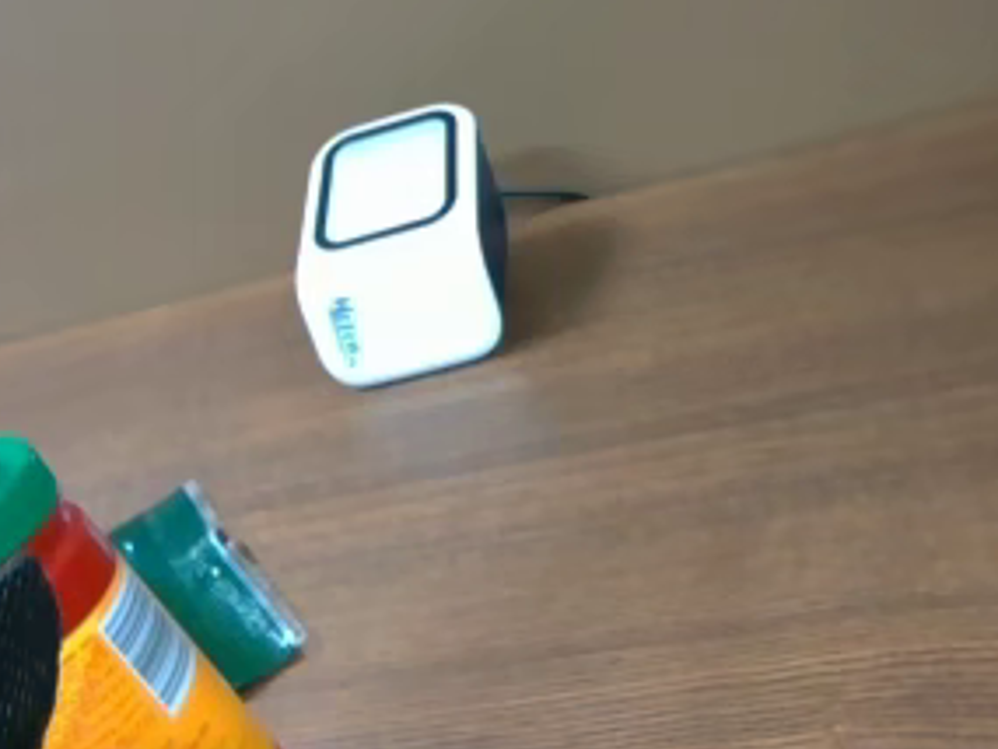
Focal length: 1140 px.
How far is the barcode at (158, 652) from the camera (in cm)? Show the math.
Actual span ≈ 2.6 cm
Opposite edges: (117, 602), (188, 688)
Span in the image = √((188 - 117)² + (688 - 602)²) = 112 px
Distance = focal length × actual span / span in the image = 1140 × 2.6 / 112 = 26.5 cm
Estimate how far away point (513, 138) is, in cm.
63.1
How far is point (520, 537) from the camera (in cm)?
40.4
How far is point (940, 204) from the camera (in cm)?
52.0
